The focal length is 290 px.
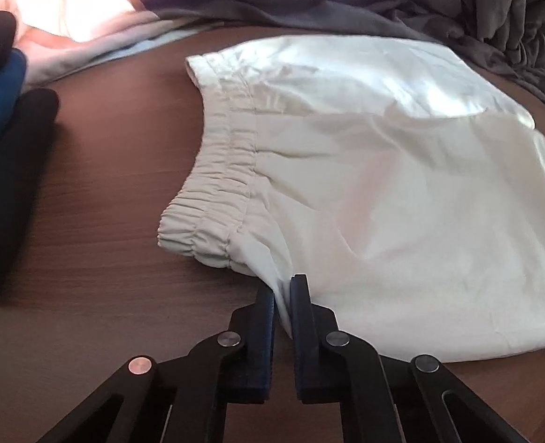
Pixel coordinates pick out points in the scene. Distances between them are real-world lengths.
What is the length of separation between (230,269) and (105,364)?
0.084 meters

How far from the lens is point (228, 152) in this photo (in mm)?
170

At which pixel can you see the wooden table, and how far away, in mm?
(97, 173), 179 mm

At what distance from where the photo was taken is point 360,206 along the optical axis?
152 mm

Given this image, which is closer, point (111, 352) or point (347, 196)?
point (111, 352)

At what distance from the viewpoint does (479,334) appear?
0.373 feet

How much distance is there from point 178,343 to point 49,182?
6.40 inches

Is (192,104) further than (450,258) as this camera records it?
Yes

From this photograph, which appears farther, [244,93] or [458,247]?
[244,93]

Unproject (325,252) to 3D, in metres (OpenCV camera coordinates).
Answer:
(0.025, 0.015, 0.137)

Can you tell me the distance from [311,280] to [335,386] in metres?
0.066

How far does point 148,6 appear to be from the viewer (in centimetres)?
27.7

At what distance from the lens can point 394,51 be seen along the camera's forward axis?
290 millimetres

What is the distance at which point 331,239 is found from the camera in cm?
14.1

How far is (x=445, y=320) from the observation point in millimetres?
120

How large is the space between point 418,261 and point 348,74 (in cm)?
18.7

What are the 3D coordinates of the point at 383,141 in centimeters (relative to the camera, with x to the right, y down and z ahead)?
(7.5, -5.3, 17.9)

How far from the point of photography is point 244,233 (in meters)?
0.136
